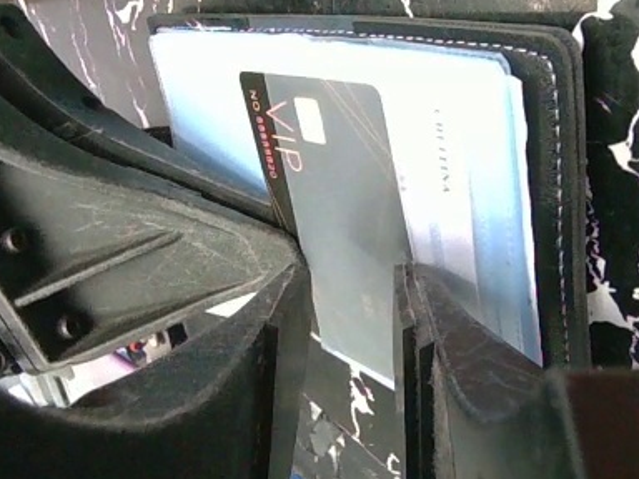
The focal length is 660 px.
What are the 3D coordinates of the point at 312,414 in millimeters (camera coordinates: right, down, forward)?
(-2, 68, 261)

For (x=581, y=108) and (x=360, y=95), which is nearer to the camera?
(x=581, y=108)

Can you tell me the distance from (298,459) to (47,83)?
0.187 meters

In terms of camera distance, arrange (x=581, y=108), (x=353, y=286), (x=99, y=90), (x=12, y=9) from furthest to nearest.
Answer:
(x=99, y=90)
(x=12, y=9)
(x=353, y=286)
(x=581, y=108)

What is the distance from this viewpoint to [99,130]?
19.7 cm

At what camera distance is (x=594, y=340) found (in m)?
0.126

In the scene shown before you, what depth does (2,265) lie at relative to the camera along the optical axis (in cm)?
18.7

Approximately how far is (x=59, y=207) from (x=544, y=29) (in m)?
0.140

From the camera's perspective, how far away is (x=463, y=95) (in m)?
0.113

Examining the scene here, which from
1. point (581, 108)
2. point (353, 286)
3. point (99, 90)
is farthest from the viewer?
point (99, 90)

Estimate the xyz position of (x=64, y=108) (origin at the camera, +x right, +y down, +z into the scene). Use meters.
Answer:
(-0.074, -0.038, 0.197)

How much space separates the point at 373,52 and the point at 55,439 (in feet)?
0.336

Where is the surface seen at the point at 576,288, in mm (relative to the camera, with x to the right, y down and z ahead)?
(48, 9, 118)

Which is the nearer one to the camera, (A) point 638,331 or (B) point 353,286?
(A) point 638,331

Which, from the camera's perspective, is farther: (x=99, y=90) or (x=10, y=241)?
(x=99, y=90)

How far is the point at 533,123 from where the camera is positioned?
0.349ft

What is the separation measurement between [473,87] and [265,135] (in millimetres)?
76

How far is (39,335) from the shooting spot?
193 millimetres

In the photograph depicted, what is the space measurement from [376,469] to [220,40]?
154mm

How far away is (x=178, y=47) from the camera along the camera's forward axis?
19.4 centimetres

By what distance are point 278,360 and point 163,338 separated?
275 mm

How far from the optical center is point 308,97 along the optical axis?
15.1 cm

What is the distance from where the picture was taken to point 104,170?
0.182m
